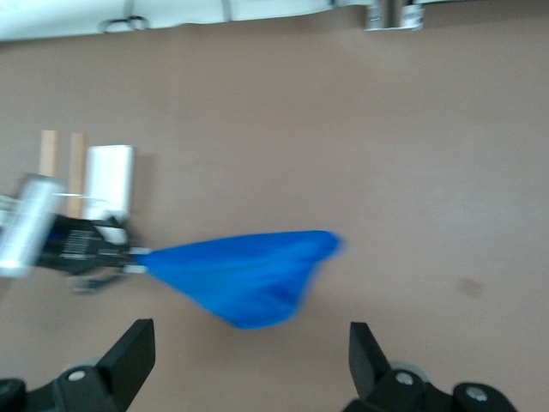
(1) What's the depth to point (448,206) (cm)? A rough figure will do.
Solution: 52cm
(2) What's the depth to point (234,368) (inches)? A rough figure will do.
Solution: 24in
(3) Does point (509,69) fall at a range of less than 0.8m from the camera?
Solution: yes
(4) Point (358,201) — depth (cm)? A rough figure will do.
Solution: 57cm
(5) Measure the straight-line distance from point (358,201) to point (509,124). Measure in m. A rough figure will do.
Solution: 0.25m
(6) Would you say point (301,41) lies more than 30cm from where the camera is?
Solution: yes
